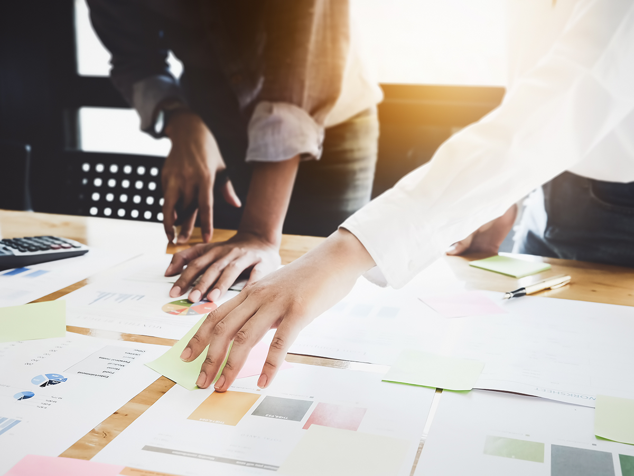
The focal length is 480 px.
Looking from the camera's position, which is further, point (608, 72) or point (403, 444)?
point (608, 72)

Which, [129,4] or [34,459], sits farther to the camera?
[129,4]

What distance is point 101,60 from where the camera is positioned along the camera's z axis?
1.44 m

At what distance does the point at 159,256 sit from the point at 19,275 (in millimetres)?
204

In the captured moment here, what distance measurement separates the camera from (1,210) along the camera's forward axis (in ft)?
3.74

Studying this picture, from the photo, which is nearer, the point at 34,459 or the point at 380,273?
the point at 34,459

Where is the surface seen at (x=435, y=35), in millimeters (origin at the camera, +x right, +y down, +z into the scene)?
(299, -511, 1212)

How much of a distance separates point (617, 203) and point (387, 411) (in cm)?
66

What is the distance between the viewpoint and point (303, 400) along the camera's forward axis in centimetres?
37

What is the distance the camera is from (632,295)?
64 centimetres

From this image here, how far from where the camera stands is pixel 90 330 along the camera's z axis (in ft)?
1.63

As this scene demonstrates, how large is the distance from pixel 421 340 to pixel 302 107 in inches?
28.6

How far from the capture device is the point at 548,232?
917mm

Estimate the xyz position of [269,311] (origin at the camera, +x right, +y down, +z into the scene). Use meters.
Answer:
(-0.04, 0.06, 0.42)

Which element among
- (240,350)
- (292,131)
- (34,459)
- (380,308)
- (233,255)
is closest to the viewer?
(34,459)

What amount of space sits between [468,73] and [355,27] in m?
0.31

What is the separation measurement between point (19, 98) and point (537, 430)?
70.5 inches

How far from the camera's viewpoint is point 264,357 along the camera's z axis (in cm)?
44

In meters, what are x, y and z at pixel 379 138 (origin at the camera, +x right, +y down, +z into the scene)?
(0.17, -0.27, 1.31)

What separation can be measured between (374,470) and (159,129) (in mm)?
1267

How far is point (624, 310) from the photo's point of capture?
579mm

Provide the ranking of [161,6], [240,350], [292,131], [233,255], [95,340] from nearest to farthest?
[240,350] < [95,340] < [233,255] < [292,131] < [161,6]

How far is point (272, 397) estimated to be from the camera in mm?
375
